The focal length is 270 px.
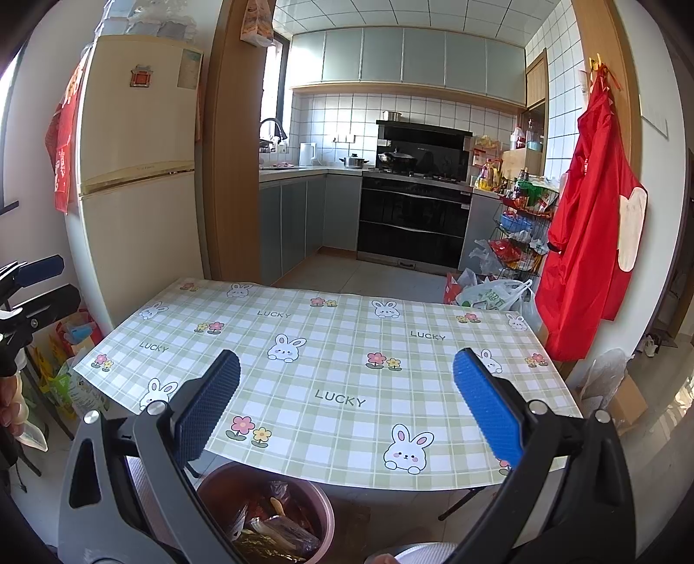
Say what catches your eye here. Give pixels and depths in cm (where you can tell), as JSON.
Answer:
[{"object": "cream fridge", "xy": [138, 173], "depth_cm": 59.8}, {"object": "table", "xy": [347, 373], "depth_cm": 53.1}, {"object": "pink bin", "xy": [323, 503], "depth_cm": 35.2}, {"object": "red apron", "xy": [594, 226]}]

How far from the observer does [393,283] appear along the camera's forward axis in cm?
205.9

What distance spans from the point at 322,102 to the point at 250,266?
2.20m

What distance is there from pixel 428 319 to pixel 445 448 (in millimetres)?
417

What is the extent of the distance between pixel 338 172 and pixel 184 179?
5.054ft

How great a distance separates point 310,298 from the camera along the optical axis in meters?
0.81

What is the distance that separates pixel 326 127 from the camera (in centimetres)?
255.1

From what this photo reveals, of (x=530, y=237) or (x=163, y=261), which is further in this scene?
(x=530, y=237)

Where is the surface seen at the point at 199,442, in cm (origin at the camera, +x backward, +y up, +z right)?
(-7.1, -5.9, -5.3)

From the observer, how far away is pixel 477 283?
164.1 cm

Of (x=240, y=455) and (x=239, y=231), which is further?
(x=239, y=231)

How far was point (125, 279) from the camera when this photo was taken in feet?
2.09

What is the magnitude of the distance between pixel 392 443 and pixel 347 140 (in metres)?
2.77

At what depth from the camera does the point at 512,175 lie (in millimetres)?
1739

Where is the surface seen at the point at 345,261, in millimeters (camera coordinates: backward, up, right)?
(-2362, 147, -16)

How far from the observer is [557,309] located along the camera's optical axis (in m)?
0.82

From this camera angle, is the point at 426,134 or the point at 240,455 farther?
the point at 426,134

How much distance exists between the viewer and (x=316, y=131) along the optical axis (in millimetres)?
2588
